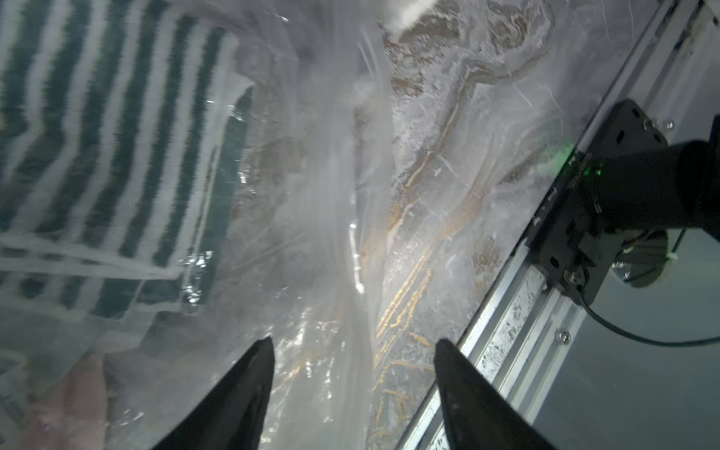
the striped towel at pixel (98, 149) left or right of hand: Left
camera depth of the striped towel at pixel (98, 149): 15.2 cm
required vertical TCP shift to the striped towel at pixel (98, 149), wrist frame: Up by 5.2 cm
